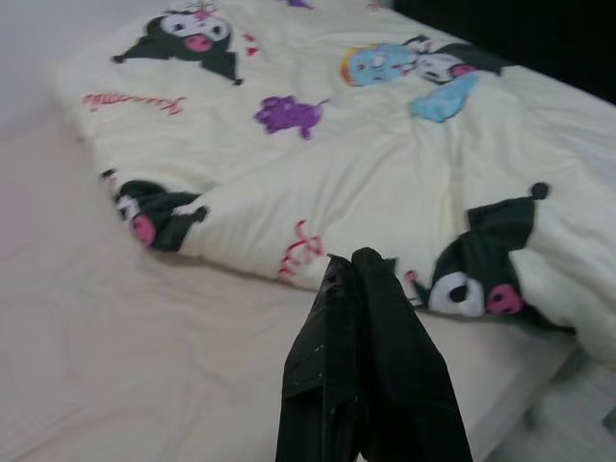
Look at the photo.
I'm checking: the surface at (445, 245) further than 40 inches from the camera?
(a) Yes (b) No
-> (b)
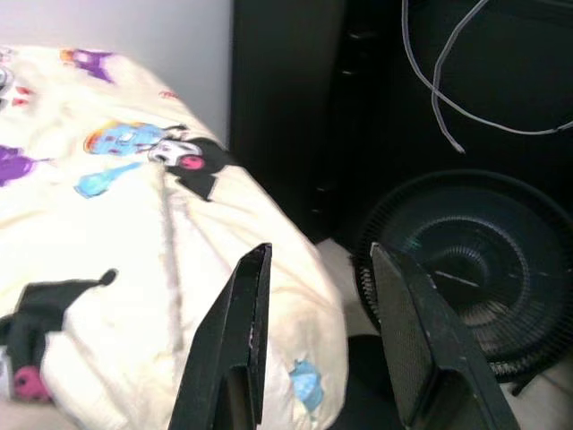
I'm checking: the surface at (38, 142) further than 10 inches from the camera?
(a) No (b) Yes
-> (b)
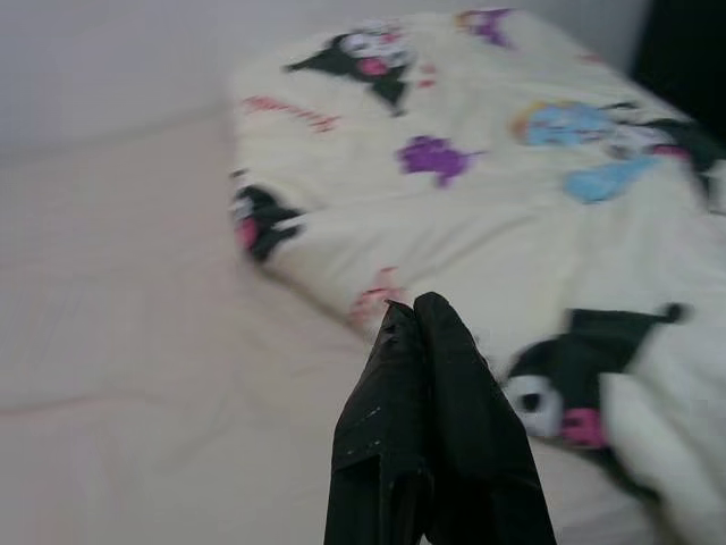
I'm checking: the surface at (209, 504) further than 30 inches from the camera?
(a) No (b) Yes
-> (a)
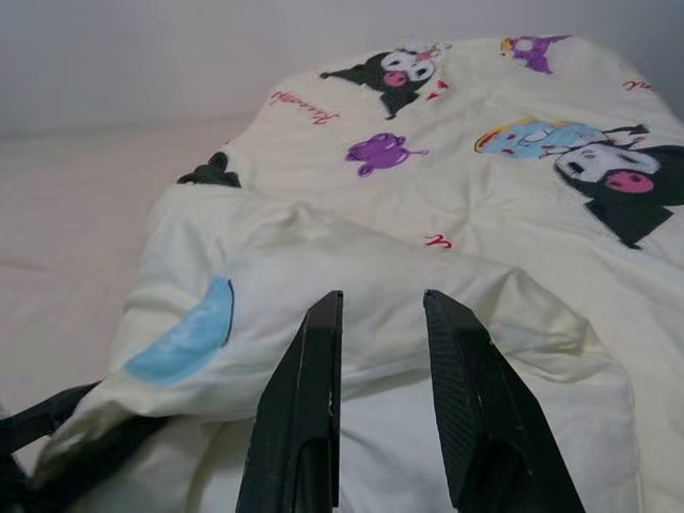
I'm checking: the surface at (42, 482) further than 4 inches from the camera?
(a) Yes (b) No
-> (a)
